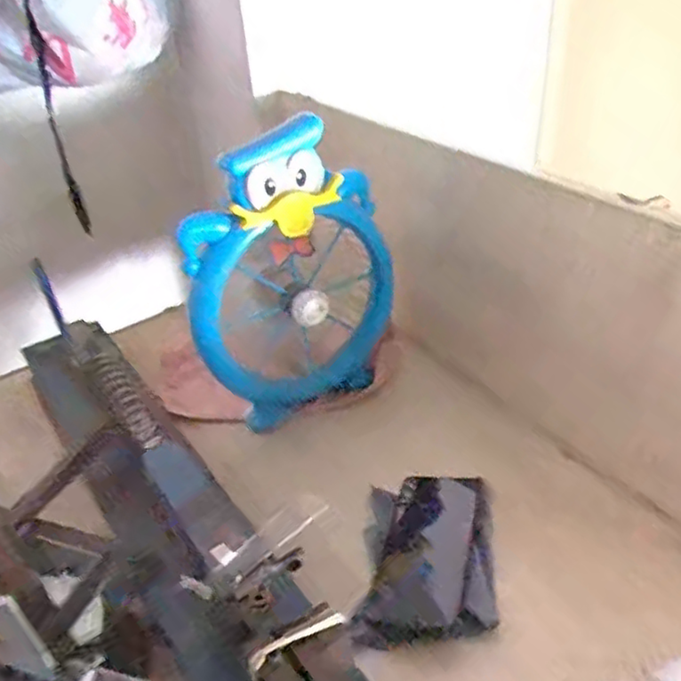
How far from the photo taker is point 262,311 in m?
0.72

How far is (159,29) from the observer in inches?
37.54

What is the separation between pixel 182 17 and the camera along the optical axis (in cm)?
89.2

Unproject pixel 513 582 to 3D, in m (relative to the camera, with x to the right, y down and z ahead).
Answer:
(0.147, 0.206, 0.568)

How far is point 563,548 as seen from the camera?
573 mm

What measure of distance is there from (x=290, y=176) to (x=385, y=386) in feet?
0.89

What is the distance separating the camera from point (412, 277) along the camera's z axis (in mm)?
745

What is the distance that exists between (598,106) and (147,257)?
1.38m

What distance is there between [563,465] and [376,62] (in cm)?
87.8

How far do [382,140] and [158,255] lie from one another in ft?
3.90

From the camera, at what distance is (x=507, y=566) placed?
579mm

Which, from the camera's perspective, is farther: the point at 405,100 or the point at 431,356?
the point at 405,100

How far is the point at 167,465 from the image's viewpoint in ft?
2.18

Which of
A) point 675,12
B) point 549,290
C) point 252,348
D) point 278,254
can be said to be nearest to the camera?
point 549,290

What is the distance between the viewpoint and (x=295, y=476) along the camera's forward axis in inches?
29.39

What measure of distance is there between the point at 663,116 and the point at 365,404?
1807 millimetres

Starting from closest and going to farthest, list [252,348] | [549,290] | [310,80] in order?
[549,290] → [252,348] → [310,80]

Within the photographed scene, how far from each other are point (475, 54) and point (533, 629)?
1.21 metres

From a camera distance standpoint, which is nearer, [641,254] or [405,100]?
[641,254]

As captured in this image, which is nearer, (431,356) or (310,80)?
(431,356)

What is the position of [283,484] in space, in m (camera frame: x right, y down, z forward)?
(-0.064, 0.161, 0.744)

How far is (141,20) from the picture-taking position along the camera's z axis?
87.5 cm

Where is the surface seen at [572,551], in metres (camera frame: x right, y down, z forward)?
(0.197, 0.180, 0.568)
